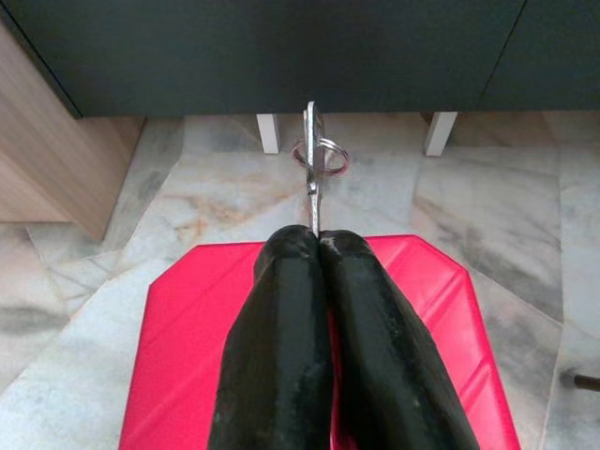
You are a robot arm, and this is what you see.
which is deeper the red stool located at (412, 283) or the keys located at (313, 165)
The red stool is further.
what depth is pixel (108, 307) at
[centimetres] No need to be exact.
77cm or so.
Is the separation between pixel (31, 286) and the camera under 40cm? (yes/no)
No.
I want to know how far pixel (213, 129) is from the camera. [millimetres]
It's 1005mm away.
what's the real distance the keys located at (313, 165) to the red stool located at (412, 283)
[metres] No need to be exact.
Estimated: 0.21m.
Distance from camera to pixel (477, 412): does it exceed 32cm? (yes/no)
No.
